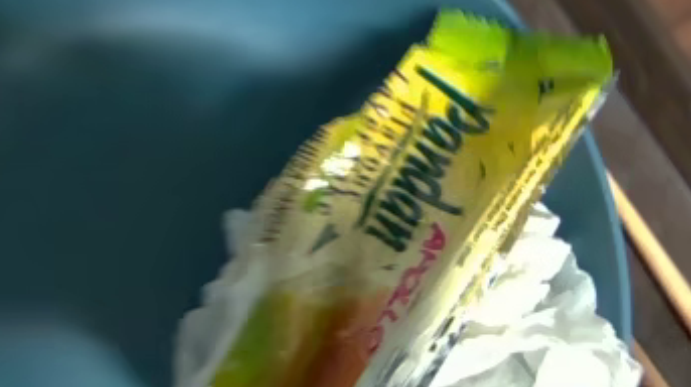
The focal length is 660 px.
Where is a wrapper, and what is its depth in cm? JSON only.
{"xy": [397, 200], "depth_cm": 14.0}
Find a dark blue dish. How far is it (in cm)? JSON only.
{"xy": [57, 79], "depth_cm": 18.0}
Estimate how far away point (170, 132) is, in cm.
18.8
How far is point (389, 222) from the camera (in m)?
0.138
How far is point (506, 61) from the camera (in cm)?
14.6
